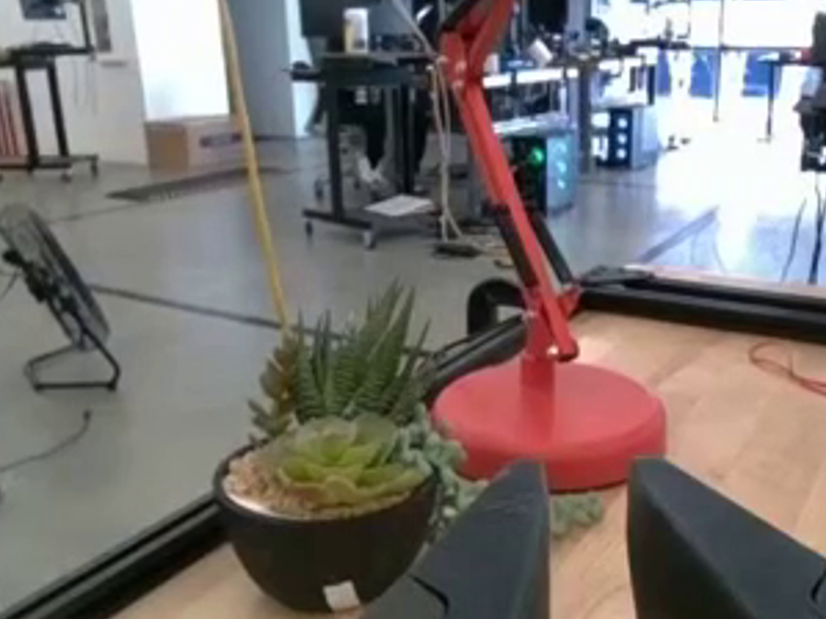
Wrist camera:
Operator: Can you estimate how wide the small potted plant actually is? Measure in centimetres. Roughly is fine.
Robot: Roughly 9 cm.
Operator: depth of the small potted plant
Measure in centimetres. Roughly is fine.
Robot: Roughly 37 cm.
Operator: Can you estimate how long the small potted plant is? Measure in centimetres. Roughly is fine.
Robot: Roughly 13 cm.
